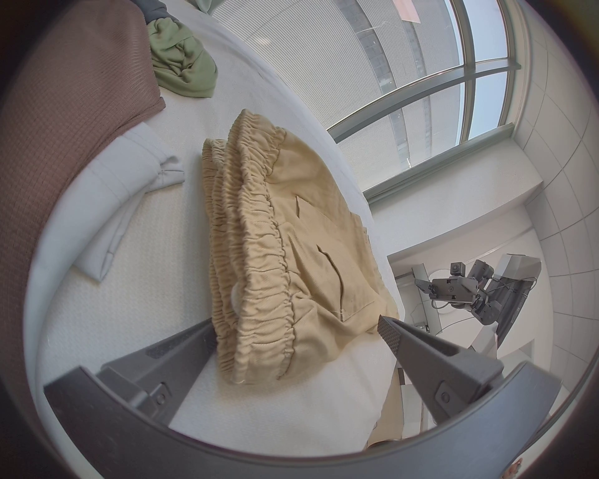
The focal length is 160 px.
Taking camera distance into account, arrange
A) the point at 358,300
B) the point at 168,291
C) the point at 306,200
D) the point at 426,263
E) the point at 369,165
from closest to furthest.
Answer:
the point at 168,291, the point at 358,300, the point at 306,200, the point at 369,165, the point at 426,263

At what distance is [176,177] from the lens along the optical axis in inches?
3.25

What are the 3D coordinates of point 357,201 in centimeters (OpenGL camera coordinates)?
(26.6, 17.6, -70.9)

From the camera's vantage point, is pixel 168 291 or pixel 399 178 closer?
pixel 168 291

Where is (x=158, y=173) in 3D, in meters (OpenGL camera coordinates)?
(-0.077, 0.036, -0.067)

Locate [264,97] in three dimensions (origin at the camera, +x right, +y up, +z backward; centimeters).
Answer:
(-7.3, 29.4, -26.3)

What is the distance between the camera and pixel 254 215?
0.07 meters

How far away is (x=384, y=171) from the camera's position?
1.78 metres

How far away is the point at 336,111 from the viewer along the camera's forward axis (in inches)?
44.35

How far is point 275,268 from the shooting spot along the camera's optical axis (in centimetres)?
7.4

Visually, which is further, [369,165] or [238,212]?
[369,165]

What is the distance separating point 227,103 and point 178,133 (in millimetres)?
110

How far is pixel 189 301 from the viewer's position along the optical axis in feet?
0.23

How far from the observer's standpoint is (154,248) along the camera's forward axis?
0.07m

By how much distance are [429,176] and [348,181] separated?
1.72 m

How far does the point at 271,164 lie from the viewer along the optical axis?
9.8cm

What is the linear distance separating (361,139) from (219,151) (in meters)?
1.67

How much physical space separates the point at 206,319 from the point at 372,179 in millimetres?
2206

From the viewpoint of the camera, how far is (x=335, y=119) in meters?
1.20

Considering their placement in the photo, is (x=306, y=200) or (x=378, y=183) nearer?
(x=306, y=200)

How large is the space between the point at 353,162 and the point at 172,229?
1859 mm

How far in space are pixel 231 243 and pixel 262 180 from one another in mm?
41

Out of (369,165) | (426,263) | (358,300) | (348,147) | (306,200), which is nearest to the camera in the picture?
(358,300)
